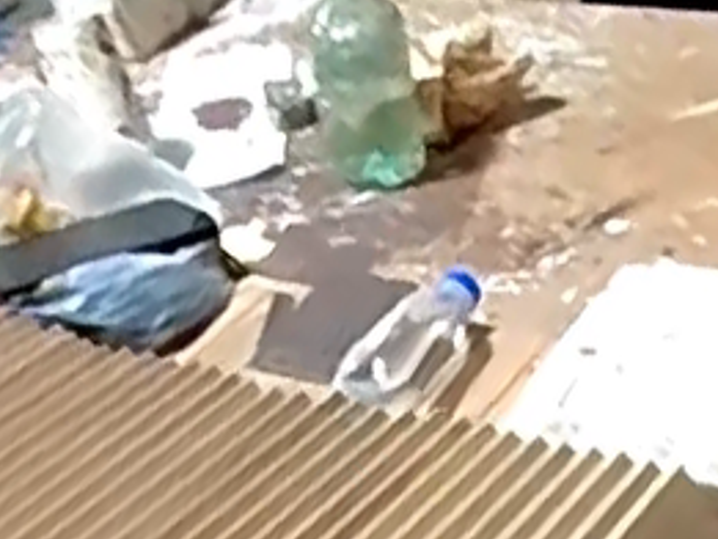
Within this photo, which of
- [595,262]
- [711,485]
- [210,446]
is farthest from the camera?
[595,262]

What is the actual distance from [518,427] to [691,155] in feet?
1.693

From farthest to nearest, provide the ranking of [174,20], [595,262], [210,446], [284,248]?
[174,20], [284,248], [595,262], [210,446]

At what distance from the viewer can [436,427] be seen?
0.855 metres

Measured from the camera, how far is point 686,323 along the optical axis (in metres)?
0.927

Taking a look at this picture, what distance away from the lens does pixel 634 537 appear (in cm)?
74.8

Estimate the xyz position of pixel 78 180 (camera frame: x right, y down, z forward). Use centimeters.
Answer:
(-23.4, -7.5, 130.7)

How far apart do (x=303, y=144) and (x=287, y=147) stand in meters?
0.016

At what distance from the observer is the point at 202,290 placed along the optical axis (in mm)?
1153

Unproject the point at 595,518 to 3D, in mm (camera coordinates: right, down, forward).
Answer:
(118, 125, 770)

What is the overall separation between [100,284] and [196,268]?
0.086 meters

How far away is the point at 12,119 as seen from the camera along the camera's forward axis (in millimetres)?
1177

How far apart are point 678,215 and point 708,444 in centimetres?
43.1

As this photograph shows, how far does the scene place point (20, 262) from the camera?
3.929ft

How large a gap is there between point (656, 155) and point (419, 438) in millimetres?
539

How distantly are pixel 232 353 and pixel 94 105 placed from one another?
0.318 m

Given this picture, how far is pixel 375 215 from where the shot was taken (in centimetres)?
134.0

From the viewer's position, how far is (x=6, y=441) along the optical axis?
0.965 meters

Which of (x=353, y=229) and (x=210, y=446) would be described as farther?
(x=353, y=229)

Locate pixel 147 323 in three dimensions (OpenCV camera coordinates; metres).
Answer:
(-0.151, 0.038, 1.112)

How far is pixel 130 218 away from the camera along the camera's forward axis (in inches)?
48.78

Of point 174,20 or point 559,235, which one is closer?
point 559,235

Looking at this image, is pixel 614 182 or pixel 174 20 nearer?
pixel 614 182
